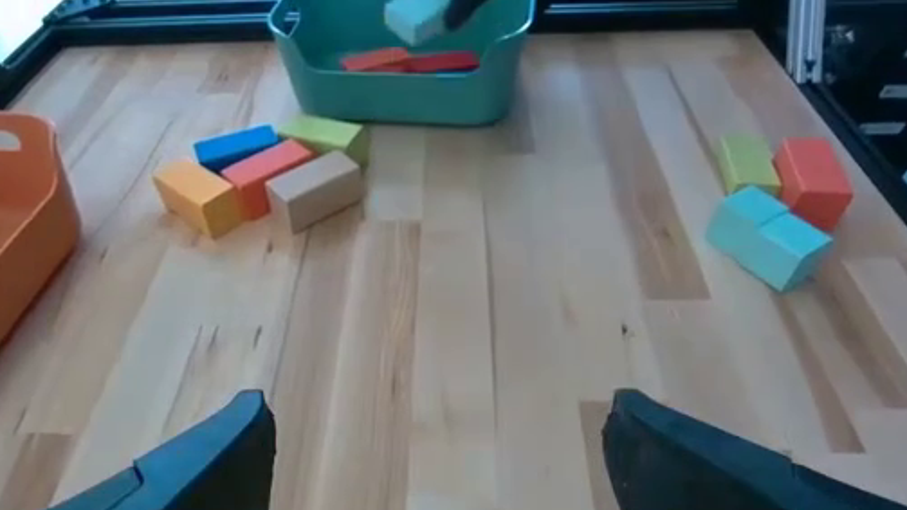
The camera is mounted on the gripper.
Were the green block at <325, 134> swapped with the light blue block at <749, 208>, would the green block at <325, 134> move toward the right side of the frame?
yes

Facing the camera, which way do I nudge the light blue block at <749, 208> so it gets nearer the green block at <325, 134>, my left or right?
right

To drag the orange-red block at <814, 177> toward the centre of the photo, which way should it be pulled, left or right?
left

